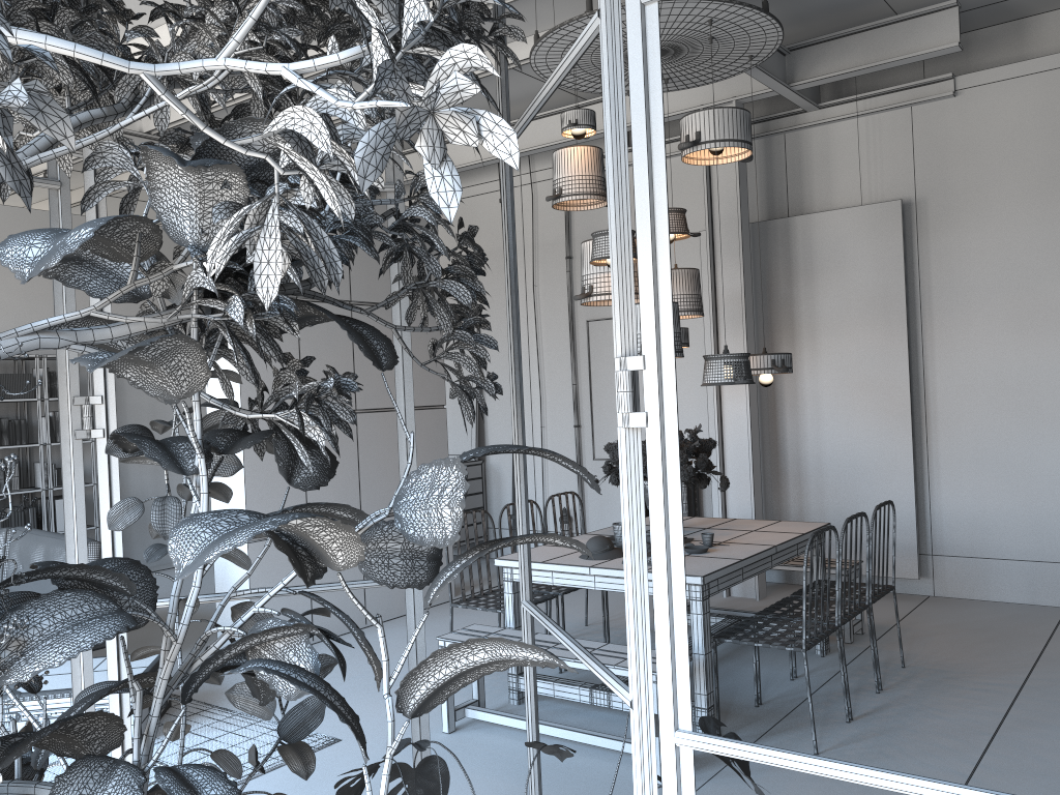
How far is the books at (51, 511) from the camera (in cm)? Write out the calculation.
Endpoints: (51, 494), (52, 531)
Actual size ≈ 36.0 cm
Size in pixels = √((52 - 51)² + (531 - 494)²) = 37 px
Focal length ≈ 920 px
Depth = focal length · actual size / size in pixels = 920 · 36.0 / 37 = 895.1 cm
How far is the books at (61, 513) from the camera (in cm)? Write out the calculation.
Endpoints: (62, 498), (62, 532)
Actual size ≈ 32.4 cm
Size in pixels = 532 - 498 = 34 px
Depth = focal length · actual size / size in pixels = 920 · 32.4 / 34 = 876.7 cm
